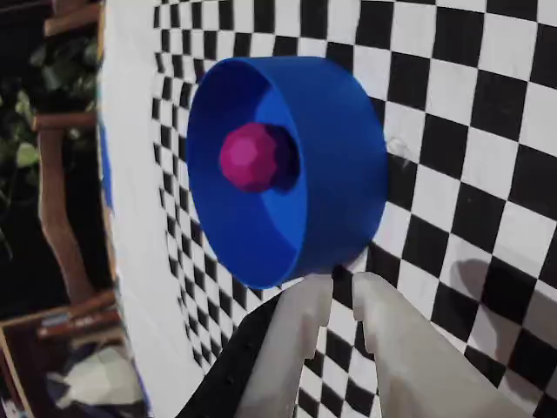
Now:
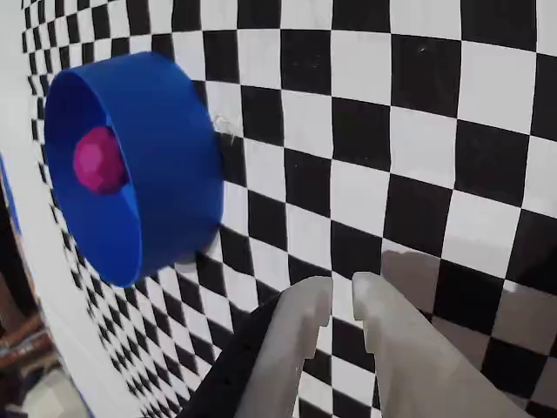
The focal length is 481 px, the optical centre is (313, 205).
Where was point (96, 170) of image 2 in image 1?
[247, 165]
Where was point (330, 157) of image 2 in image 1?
[505, 198]
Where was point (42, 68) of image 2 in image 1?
[176, 47]
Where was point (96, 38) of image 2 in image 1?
[255, 31]
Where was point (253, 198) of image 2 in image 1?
[416, 224]
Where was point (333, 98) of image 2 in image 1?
[520, 145]
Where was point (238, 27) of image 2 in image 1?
[433, 57]
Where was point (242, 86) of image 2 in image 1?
[427, 114]
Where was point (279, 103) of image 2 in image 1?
[465, 139]
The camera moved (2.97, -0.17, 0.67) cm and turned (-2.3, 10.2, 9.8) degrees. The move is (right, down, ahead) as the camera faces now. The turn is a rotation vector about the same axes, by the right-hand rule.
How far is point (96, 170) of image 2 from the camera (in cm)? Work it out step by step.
Match in image 1: (247, 165)
Lens distortion: too large to triangulate
Estimated depth ≈ 19.8 cm
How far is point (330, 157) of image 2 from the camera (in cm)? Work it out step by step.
Match in image 1: (505, 198)
Lens distortion: too large to triangulate
Estimated depth ≈ 14.8 cm
